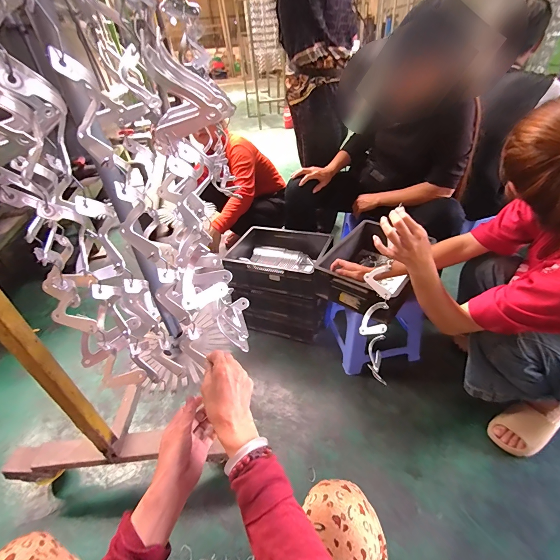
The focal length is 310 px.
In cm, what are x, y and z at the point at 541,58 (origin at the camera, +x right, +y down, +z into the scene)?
(146.4, -124.2, 171.9)

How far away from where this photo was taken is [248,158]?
4.648ft

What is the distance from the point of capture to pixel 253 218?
4.659ft

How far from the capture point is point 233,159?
1391 millimetres

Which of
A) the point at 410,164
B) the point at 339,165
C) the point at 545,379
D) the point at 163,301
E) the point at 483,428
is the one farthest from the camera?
the point at 339,165

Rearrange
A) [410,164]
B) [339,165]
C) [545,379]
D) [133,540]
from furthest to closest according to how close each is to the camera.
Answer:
[339,165], [410,164], [545,379], [133,540]

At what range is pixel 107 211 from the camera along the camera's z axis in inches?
13.75

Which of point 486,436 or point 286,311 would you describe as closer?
point 486,436

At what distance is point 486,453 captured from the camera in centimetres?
80.7

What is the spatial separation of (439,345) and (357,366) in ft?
1.046

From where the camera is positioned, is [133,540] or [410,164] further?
[410,164]

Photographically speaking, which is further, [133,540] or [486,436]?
[486,436]

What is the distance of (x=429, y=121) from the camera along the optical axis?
0.934m

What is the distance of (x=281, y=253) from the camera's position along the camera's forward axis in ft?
3.871

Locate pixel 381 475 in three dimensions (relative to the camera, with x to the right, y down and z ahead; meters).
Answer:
(0.259, 0.497, 0.779)

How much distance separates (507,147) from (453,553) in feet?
2.763

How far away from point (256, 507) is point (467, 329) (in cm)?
56.6

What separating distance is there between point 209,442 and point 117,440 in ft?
1.266

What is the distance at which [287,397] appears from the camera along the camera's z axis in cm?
98.5

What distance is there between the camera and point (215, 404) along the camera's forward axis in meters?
0.415

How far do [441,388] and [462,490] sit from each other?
0.296m

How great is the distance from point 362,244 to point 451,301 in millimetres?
501

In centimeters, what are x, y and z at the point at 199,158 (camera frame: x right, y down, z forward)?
(-10.7, -16.1, 40.6)
